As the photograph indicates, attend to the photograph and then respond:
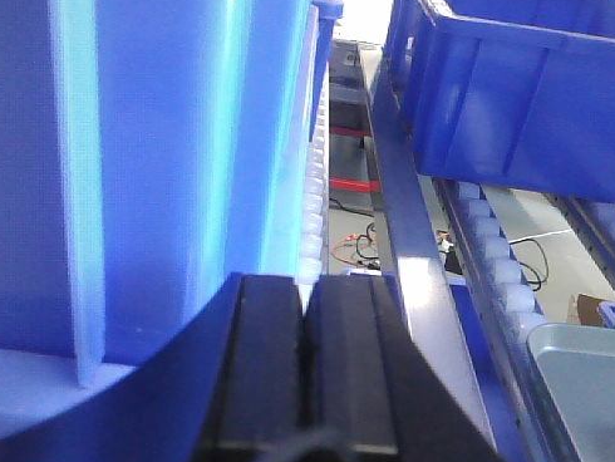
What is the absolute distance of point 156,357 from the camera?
0.293ft

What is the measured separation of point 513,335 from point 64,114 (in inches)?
15.93

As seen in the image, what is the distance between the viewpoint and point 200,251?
172mm

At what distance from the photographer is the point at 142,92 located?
14.1cm

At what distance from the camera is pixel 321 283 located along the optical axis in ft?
0.353

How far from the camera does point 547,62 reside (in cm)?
59.5

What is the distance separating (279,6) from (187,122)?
0.134ft

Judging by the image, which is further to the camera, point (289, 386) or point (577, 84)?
point (577, 84)

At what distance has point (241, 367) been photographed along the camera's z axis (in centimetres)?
8.9

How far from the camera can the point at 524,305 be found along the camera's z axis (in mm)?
501

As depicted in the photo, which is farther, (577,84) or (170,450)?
(577,84)

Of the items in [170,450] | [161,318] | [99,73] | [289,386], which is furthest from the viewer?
[161,318]

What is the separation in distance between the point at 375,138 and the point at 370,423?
712 millimetres

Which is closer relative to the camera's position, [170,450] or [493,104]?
[170,450]

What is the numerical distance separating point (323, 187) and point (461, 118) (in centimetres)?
17.8

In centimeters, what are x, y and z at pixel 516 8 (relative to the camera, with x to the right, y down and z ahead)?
(34.0, -36.4, 100.4)

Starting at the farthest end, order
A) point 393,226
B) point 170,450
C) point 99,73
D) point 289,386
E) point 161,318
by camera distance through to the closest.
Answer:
point 393,226 → point 161,318 → point 99,73 → point 289,386 → point 170,450

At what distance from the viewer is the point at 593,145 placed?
25.39 inches

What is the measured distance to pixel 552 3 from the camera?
0.991 m

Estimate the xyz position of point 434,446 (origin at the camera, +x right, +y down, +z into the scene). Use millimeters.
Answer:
(14, 24, 73)

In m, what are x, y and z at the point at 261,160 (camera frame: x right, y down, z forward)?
(-0.013, -0.021, 0.180)

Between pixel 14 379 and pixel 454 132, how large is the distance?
54.6cm

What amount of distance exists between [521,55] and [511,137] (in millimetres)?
87
